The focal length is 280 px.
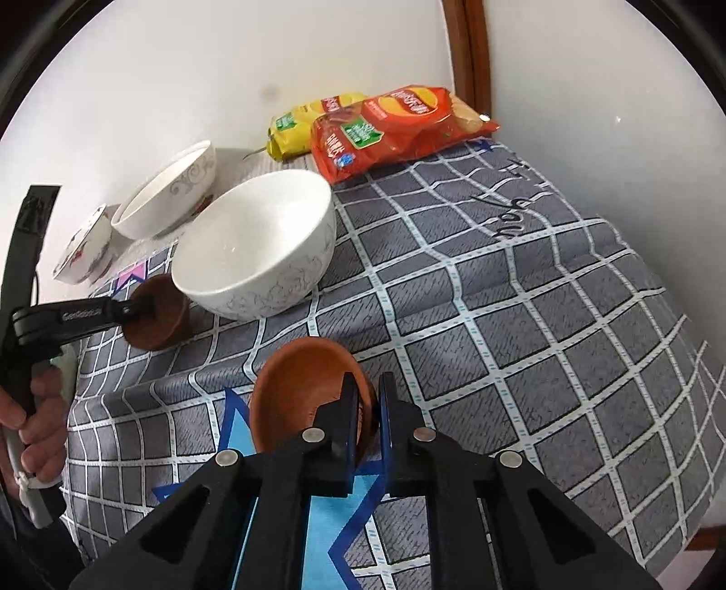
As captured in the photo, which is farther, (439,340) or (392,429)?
(439,340)

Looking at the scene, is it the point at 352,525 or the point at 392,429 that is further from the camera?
the point at 352,525

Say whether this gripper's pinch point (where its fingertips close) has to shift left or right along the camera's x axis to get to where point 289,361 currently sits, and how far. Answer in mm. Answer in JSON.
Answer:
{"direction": "left", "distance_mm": 38}

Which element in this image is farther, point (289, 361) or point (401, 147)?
point (401, 147)

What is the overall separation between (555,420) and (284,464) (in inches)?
5.12

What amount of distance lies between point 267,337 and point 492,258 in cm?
15.1

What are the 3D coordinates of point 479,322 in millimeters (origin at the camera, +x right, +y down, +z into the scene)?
(64, 7, 152)

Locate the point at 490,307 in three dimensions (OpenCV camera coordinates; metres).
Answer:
(0.072, -0.001, 0.156)

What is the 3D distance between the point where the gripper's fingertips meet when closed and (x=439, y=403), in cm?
3.7

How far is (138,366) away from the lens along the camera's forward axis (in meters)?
0.19

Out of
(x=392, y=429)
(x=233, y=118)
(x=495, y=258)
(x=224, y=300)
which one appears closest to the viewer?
(x=392, y=429)

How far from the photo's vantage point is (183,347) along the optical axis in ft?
0.62

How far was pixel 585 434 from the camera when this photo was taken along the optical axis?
10.3 cm

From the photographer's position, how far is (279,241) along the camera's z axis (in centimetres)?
20.6

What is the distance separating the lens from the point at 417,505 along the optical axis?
107 millimetres

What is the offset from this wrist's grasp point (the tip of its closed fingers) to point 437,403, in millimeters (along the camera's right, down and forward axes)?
(34, 12, 5)

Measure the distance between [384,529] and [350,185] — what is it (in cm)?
28.0

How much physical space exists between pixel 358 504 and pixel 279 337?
105mm

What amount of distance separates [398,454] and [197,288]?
0.16 metres

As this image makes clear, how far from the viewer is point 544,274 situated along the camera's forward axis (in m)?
0.16

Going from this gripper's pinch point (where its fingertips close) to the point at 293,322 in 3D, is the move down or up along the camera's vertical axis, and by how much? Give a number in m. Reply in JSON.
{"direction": "up", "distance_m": 0.028}

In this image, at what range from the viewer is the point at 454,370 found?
142mm

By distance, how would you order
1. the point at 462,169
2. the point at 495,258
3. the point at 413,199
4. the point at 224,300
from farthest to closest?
the point at 462,169 → the point at 413,199 → the point at 495,258 → the point at 224,300

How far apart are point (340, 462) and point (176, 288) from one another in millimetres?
205

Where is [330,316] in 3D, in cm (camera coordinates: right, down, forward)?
(-2.1, 0.4, 15.5)

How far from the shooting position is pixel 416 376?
0.14 m

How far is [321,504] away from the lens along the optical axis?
0.377 ft
